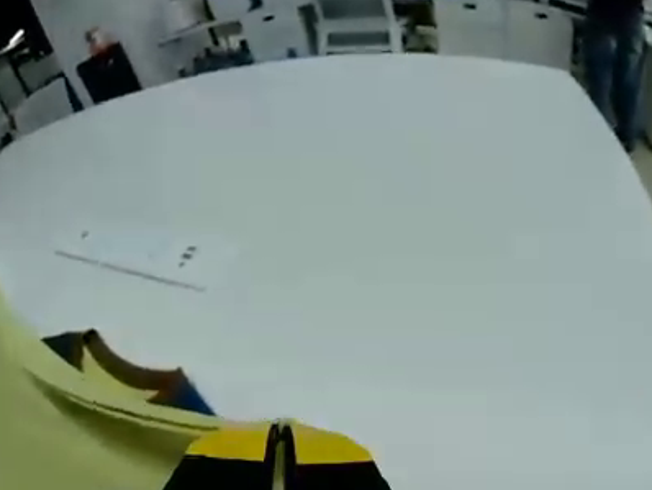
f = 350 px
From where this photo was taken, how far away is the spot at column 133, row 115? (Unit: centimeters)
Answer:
70.8 centimeters, roughly.
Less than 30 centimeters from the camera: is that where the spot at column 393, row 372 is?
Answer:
yes
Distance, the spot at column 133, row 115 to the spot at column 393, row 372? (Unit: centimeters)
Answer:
Roughly 81.5 centimeters in a straight line.
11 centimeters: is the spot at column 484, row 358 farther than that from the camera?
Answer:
yes
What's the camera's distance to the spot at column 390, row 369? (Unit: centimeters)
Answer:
The camera is 21.0 centimeters from the spot at column 390, row 369.
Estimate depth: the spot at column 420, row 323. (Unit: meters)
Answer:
It's about 0.229 meters away.
